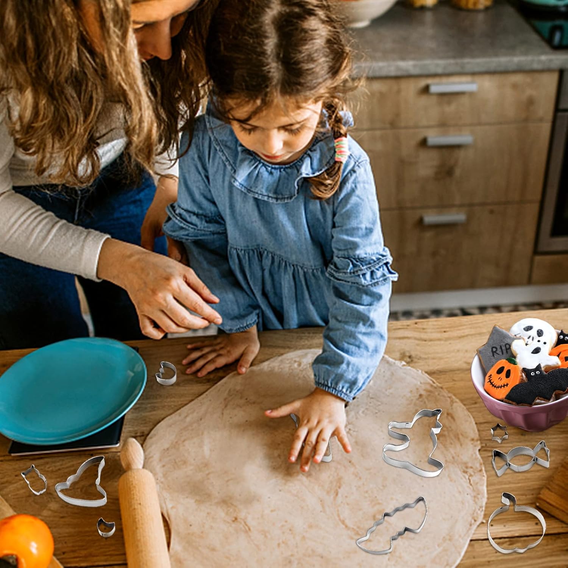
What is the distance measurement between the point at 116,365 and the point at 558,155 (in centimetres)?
157

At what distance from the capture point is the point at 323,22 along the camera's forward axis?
35.5 inches

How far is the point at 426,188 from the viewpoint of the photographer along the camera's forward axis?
2.14 meters

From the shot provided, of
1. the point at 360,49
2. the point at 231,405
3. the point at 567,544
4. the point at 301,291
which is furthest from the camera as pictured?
the point at 360,49

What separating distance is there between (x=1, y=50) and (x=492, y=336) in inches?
31.7

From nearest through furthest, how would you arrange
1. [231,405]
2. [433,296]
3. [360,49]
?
[231,405] → [360,49] → [433,296]

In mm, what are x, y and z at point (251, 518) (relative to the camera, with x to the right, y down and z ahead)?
(-41, 301, 854)

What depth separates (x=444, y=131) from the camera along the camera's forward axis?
79.7 inches

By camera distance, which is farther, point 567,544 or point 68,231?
point 68,231

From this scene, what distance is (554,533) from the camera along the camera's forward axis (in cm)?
81

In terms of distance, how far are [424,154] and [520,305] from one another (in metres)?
0.76

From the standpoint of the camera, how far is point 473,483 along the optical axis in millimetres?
875

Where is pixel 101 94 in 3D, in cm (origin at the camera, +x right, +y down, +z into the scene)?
(-27, -29, 100)

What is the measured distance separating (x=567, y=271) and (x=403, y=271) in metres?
0.56

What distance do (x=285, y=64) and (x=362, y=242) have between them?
30cm

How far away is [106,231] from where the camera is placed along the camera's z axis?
1.42 metres

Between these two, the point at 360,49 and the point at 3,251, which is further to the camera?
the point at 360,49

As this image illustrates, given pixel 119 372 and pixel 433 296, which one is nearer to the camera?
pixel 119 372

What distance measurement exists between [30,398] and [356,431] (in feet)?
1.65

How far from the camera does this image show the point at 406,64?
1867mm

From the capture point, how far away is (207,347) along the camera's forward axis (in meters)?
1.11

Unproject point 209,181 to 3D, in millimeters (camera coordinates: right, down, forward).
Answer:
(-130, -178, 1157)

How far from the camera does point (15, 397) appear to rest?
1.03 meters
